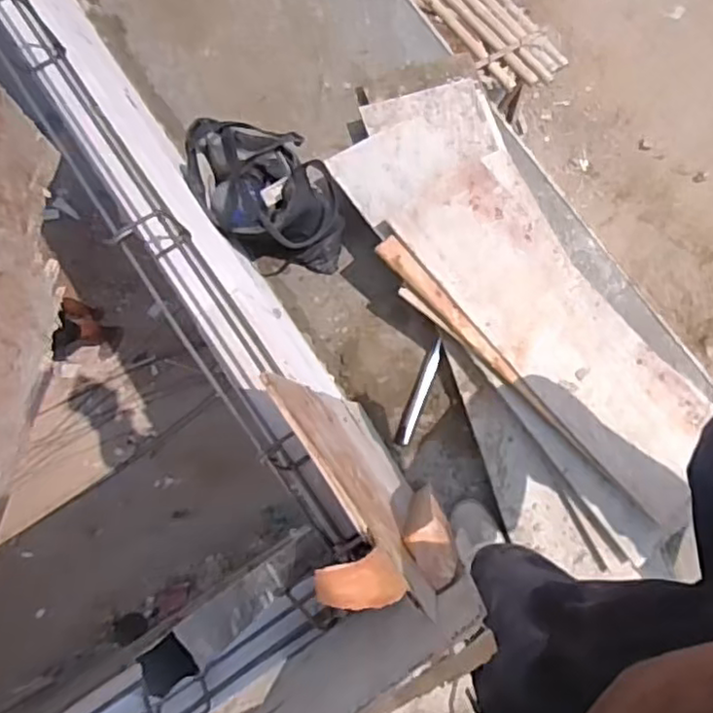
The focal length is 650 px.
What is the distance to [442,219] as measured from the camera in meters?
1.137

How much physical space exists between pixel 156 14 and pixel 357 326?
31.89 inches

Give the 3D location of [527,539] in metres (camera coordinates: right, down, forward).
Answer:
(0.303, 0.317, 1.150)

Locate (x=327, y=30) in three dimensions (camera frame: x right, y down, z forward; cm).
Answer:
(-6.0, -69.7, 135.3)

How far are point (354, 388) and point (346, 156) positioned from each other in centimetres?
43.9

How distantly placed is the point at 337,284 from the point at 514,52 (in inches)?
71.72

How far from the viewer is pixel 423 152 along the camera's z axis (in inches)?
48.44

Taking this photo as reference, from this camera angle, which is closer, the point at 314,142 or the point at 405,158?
the point at 405,158

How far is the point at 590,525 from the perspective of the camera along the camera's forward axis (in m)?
1.127

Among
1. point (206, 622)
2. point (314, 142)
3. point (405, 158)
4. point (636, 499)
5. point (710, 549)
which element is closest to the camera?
point (206, 622)

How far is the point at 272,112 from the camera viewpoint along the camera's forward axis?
4.448 ft

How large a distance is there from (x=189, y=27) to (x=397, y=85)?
47.3cm

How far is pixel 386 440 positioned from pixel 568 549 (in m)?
0.374

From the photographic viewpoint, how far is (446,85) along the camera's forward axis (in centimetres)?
127.2

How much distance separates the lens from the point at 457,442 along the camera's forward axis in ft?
4.071

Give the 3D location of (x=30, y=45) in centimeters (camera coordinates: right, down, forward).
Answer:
(-45.4, -44.0, 93.5)

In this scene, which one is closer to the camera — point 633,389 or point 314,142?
point 633,389

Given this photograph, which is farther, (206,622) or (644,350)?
(644,350)

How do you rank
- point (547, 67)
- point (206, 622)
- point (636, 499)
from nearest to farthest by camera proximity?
point (206, 622)
point (636, 499)
point (547, 67)

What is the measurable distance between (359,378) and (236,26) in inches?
31.68

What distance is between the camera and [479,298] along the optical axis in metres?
1.121

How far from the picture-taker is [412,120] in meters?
1.223

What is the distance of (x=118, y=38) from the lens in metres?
1.386
